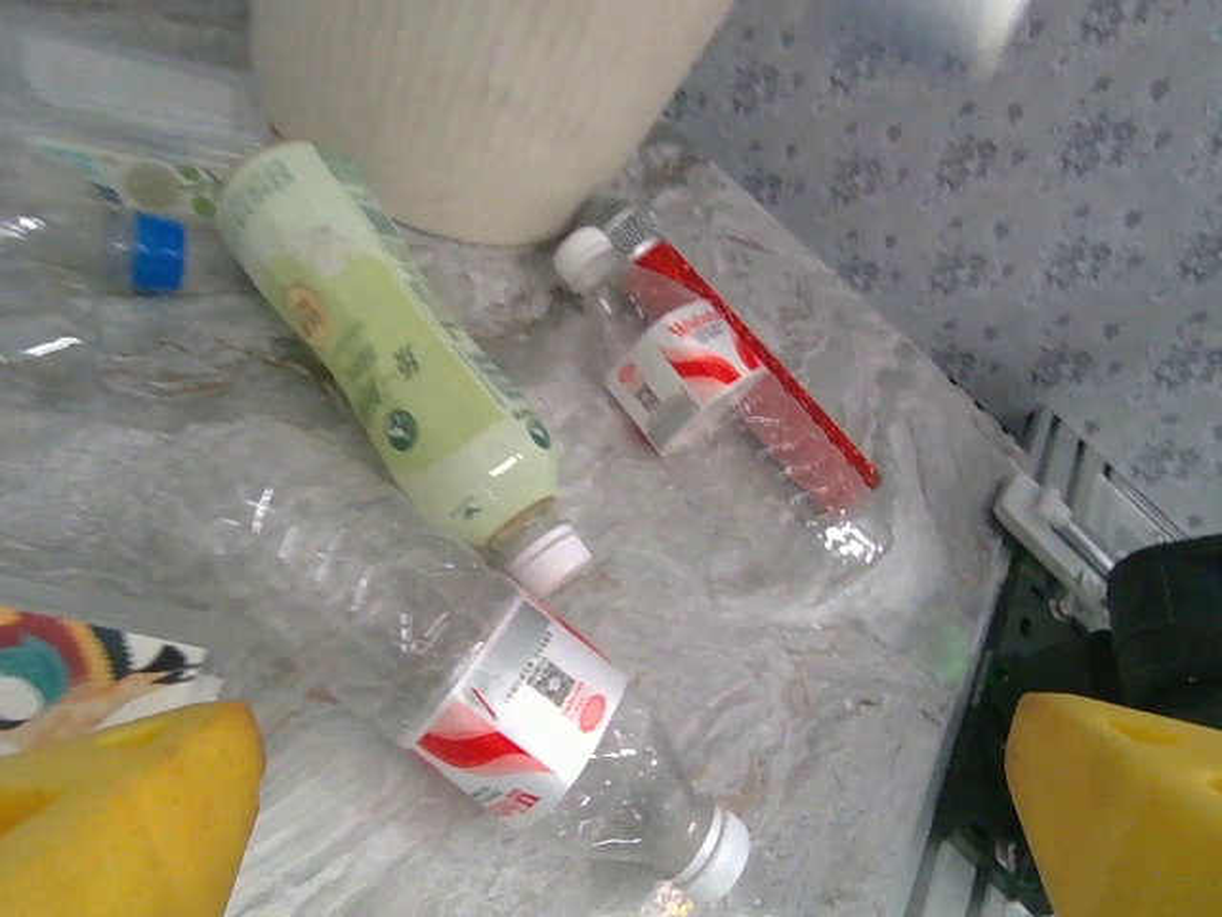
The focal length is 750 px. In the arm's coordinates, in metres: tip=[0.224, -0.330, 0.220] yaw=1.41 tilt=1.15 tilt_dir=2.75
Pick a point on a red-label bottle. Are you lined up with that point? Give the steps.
Red-label bottle: pixel (539, 713)
Where the gripper would land if lowered vertically: (351, 908)
Error right in the image: about 0.038 m
Error up in the image: about 0.050 m
Image right, in the arm's axes = (cos(yaw), sin(yaw)) = (cos(1.41), sin(1.41)) = (0.160, 0.987)
Image up, in the arm's axes = (-sin(yaw), cos(yaw)) = (-0.987, 0.160)
Move = error right * image right + error up * image up = 0.038 * (0.160, 0.987) + 0.050 * (-0.987, 0.160) = (-0.043, 0.046) m
Target = tip + move = (0.224, -0.330) + (-0.043, 0.046) = (0.181, -0.284) m
Distance to move = sqrt((-0.043)^2 + 0.046^2) = 0.063 m
Lined up (within 0.02 m)? 0.063 >= 0.02, so no
